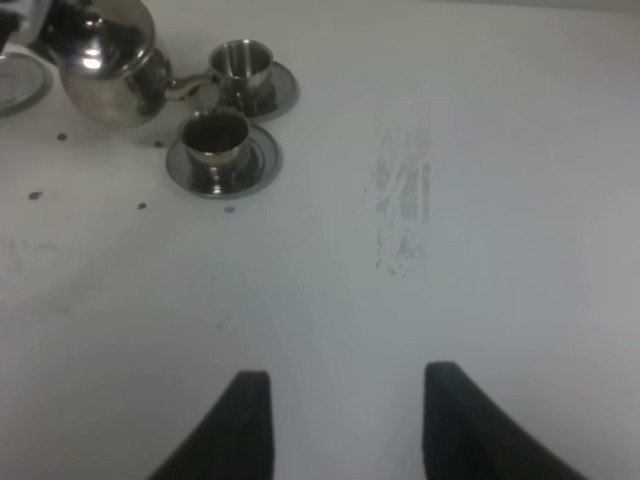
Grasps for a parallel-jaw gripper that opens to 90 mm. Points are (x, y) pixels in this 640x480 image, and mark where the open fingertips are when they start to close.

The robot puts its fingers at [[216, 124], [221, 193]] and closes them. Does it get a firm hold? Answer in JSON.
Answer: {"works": true}

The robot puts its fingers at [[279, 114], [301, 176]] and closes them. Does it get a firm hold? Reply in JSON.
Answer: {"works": false, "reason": "misses"}

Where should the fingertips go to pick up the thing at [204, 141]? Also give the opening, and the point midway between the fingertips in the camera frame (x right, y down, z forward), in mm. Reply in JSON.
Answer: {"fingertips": [[168, 167], [272, 148]], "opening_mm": 89, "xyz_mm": [-85, -70, 516]}

